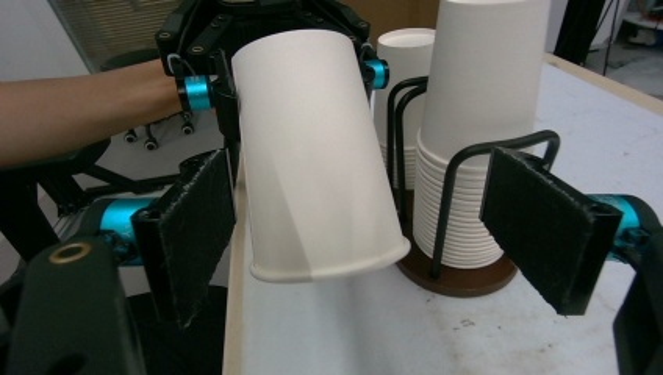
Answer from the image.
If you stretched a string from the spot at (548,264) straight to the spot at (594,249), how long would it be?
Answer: 0.012 m
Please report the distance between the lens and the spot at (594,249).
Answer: 0.065 m
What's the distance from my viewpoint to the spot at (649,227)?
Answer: 0.068 m
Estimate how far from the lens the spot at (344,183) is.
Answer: 0.121 m
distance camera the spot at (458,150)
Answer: 0.204 m
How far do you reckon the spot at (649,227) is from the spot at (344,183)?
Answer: 0.080 m
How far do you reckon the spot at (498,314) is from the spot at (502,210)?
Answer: 0.183 m
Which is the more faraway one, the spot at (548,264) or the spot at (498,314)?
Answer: the spot at (498,314)
